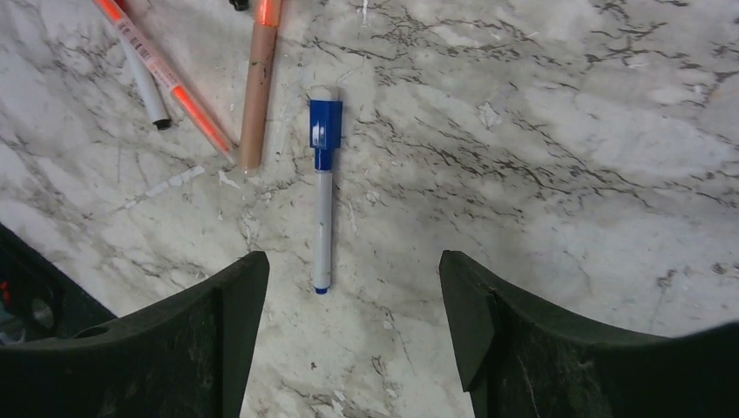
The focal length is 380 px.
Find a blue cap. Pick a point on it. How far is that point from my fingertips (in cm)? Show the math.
Where the fingertips would meet: pixel (354, 258), depth: about 14.9 cm
Blue cap: pixel (324, 108), depth: about 18.1 cm
Forward = object depth - fingertip depth = 18.1 - 14.9 = 3.2 cm
Right of the fingertips: about -1.6 cm
Down from the fingertips: about -6.8 cm
Total distance = sqrt(forward^2 + right^2 + down^2) = sqrt(3.2^2 + (-1.6)^2 + (-6.8)^2) = 7.7 cm
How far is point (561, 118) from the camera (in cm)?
15.4
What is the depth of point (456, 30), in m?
0.161
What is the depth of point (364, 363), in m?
0.226
